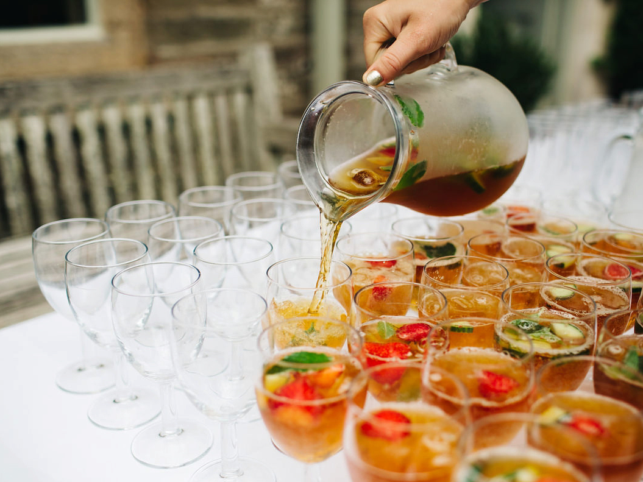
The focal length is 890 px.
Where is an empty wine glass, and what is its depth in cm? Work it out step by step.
Location: (155, 356)
Opposite edges: (145, 264), (171, 466)
Size in the image = sqrt((171 - 145)**2 + (466 - 264)**2) = 204 px
Physical size ~ 15.2 cm
Depth = focal length * physical size / size in the image = 890 * 15.2 / 204 = 66.3 cm
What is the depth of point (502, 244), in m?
0.835
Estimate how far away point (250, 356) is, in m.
0.593
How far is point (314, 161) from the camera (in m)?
0.762
